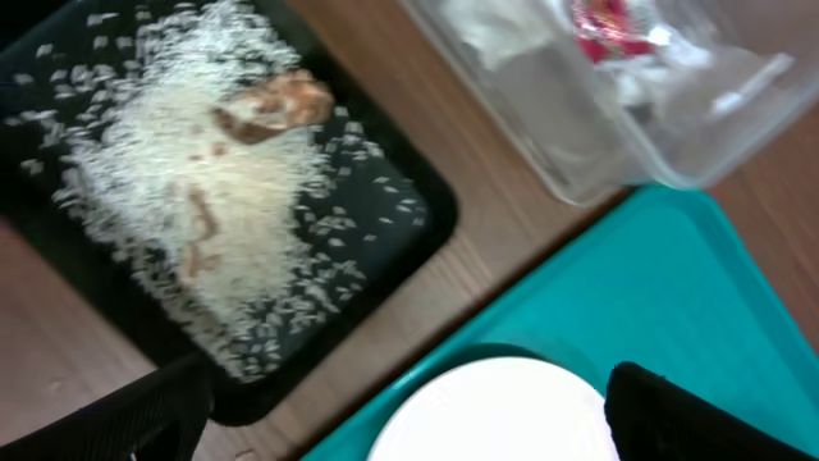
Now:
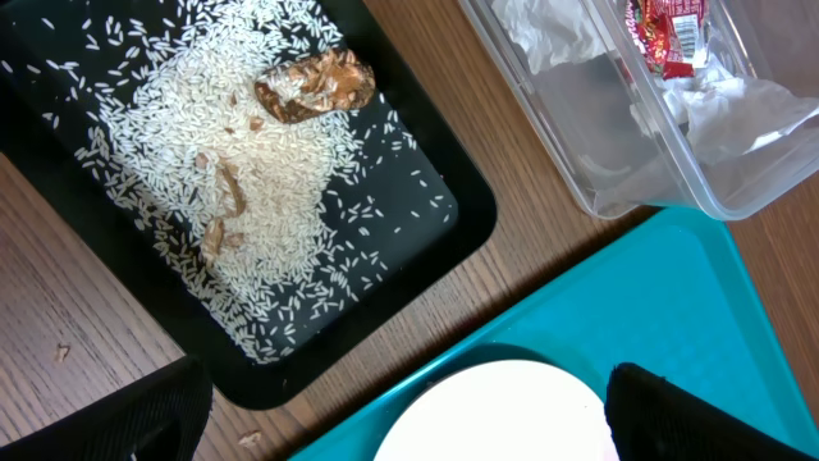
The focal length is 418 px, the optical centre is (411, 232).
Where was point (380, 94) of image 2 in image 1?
[339, 107]
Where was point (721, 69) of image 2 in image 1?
[683, 42]
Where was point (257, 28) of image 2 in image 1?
[213, 60]
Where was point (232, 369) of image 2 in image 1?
[219, 387]
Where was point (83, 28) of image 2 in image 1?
[53, 80]
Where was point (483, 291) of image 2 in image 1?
[464, 291]
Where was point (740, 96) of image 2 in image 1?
[707, 65]
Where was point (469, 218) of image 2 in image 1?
[439, 219]
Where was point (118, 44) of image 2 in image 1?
[85, 89]
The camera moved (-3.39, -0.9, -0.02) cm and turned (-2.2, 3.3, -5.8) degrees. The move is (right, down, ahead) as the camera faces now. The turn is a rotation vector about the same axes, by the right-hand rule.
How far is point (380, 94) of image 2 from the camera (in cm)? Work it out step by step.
Same point in image 1: (339, 107)
Lens distortion: small
With the camera's turn undone = (339, 107) rotated by (2.2, -3.3, 5.8) degrees = (327, 80)
Disparity in x = 327 − 380 = -53 px
Pixels from centre = 327 − 411 = -84 px
Depth = (focal length × move right − pixels from centre × move ahead) ÷ disparity = (418 × (-3.39) − (-84) × (-0.02)) ÷ (-53) = (-1417.02 − 1.68) ÷ (-53) = -1418.7 ÷ (-53) = 26.8 cm
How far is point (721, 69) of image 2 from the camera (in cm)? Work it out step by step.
Same point in image 1: (683, 42)
Lens distortion: small
With the camera's turn undone = (683, 42) rotated by (2.2, -3.3, 5.8) degrees = (672, 57)
Disparity in x = 672 − 721 = -49 px
Pixels from centre = 672 − 411 = 261 px
Depth = (focal length × move right − pixels from centre × move ahead) ÷ disparity = (418 × (-3.39) − 261 × (-0.02)) ÷ (-49) = (-1417.02 − (-5.22)) ÷ (-49) = -1411.8 ÷ (-49) = 28.8 cm
